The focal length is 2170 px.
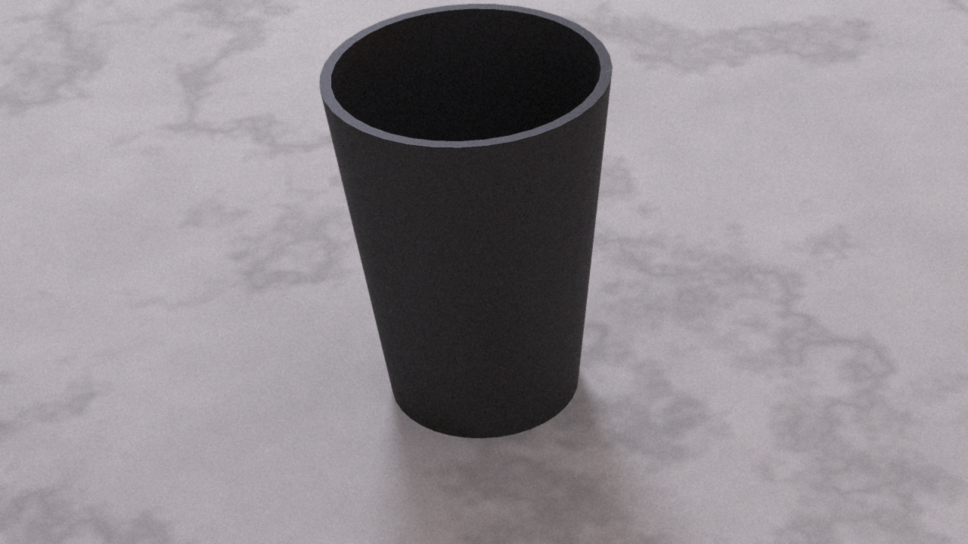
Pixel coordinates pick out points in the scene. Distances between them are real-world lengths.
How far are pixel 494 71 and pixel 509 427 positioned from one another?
9.9 cm

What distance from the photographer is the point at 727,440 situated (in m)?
0.59

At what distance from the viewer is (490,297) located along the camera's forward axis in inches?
22.31

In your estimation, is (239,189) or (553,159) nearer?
(553,159)

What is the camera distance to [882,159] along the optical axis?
0.71m

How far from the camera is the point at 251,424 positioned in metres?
0.61

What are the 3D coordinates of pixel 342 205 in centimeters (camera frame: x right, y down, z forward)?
(-4.6, -2.1, 70.3)

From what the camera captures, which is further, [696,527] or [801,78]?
[801,78]

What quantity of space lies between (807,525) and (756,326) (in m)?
0.09

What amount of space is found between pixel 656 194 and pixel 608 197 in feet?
0.05

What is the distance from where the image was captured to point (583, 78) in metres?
0.58

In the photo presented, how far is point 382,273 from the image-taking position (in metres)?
0.57

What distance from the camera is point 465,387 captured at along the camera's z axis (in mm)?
588

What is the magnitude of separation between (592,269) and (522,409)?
0.08 metres

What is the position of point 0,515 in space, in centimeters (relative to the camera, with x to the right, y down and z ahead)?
(-13.0, 6.6, 58.4)

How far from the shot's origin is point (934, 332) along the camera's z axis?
24.81 inches

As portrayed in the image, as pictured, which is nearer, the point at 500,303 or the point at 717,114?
the point at 500,303
